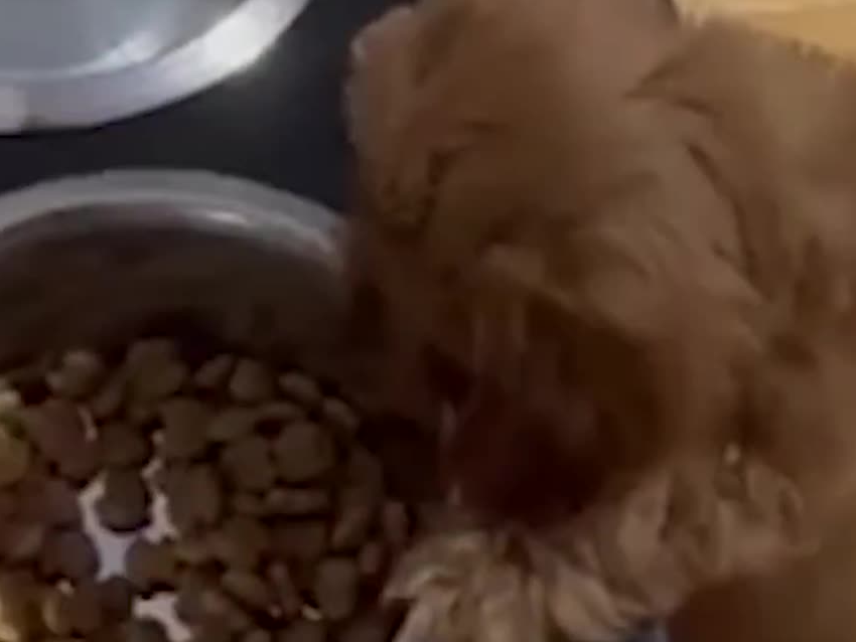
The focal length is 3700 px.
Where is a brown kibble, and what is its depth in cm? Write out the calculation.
Location: (62, 439)
Edges: (36, 407), (93, 477)
Size in pixels = sqrt((93 - 36)^2 + (477 - 407)^2) = 90 px
Real size: about 1.5 cm
Depth = focal length * real size / size in pixels = 3700 * 1.5 / 90 = 61.7 cm
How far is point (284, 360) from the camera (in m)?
0.617
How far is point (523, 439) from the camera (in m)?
0.500
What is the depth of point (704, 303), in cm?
48.8
